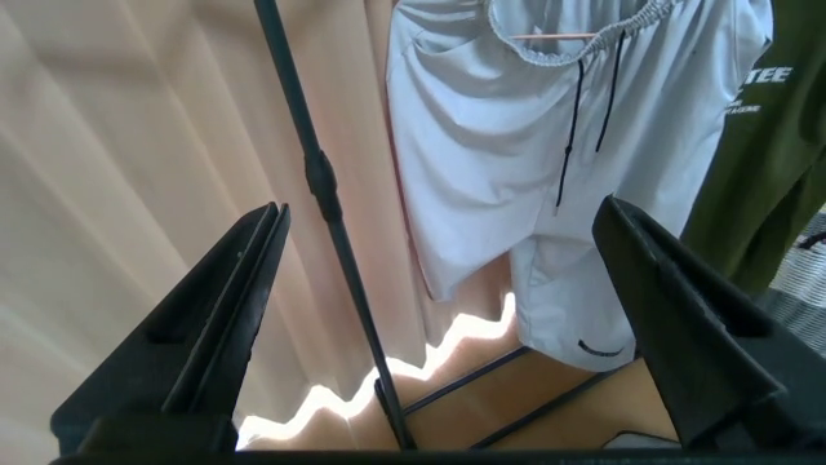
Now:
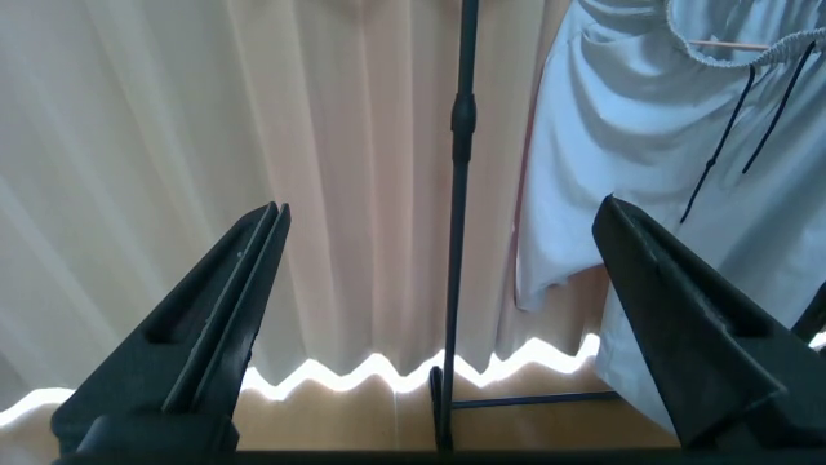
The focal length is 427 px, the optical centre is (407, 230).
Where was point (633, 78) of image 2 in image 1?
[476, 81]
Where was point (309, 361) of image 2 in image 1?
[247, 419]
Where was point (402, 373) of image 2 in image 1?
[346, 398]
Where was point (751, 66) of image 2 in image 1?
[579, 60]
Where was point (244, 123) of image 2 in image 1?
[64, 233]
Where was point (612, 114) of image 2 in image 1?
[467, 117]
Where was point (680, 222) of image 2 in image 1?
[557, 203]
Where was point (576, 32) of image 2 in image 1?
[407, 43]
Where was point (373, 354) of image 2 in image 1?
[313, 388]
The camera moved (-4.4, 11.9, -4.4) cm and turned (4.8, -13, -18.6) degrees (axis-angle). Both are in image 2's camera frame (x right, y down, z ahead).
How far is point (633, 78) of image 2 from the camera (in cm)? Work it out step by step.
Same point in image 1: (476, 81)
Lens distortion: small
Corrected for the turn = (476, 81) rotated by (-4.8, 13, 18.6) degrees = (618, 157)
Disparity in y = 157 - 78 = 79 px
Pixels from centre = 157 - 230 = -73 px
Depth = (focal length · move down - pixels from centre · move ahead) / disparity = (427 · 11.9 - (-73) · (-4.4)) / 79 = (5081.3 - 321.2) / 79 = 4760.1 / 79 = 60.3 cm
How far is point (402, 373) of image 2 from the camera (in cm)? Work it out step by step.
Same point in image 1: (346, 398)
Lens distortion: small
Corrected for the turn = (346, 398) rotated by (-4.8, 13, 18.6) degrees = (384, 423)
Disparity in y = 423 - 373 = 50 px
Pixels from centre = 423 - 230 = 193 px
Depth = (focal length · move down - pixels from centre · move ahead) / disparity = (427 · 11.9 - 193 · (-4.4)) / 50 = (5081.3 - (-849.2)) / 50 = 5930.5 / 50 = 118.6 cm
